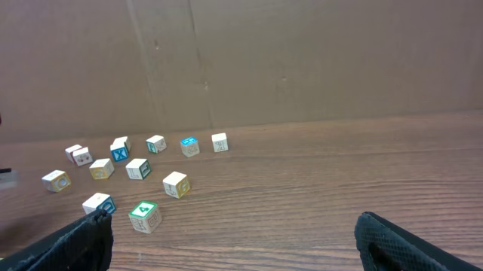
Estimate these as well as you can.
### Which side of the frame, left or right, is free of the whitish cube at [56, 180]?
right

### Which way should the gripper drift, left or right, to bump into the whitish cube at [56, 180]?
left

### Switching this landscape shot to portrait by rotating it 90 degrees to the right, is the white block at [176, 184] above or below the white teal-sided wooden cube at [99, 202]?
below

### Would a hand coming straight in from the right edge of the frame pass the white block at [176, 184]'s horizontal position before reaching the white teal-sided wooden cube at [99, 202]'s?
yes

